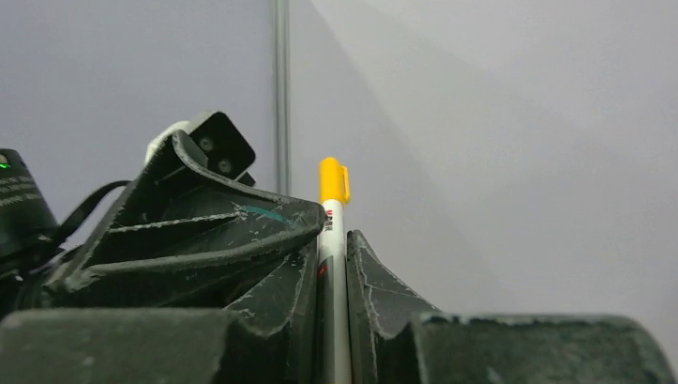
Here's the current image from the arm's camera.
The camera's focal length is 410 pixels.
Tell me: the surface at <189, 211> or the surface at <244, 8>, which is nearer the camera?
surface at <189, 211>

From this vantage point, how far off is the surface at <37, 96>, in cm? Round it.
62

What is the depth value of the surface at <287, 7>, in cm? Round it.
96

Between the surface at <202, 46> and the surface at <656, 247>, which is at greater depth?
surface at <202, 46>

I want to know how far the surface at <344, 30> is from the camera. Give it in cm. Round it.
88

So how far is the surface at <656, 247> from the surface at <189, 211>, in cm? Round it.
69

